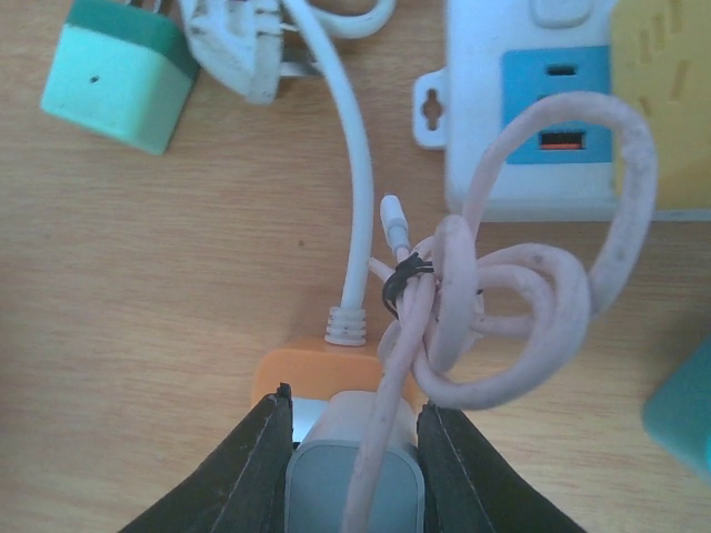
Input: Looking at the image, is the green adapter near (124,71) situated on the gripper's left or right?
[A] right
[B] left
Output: B
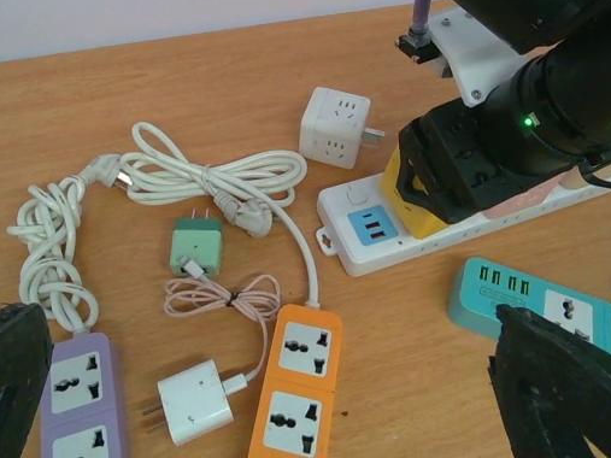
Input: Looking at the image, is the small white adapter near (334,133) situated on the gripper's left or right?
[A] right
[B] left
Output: A
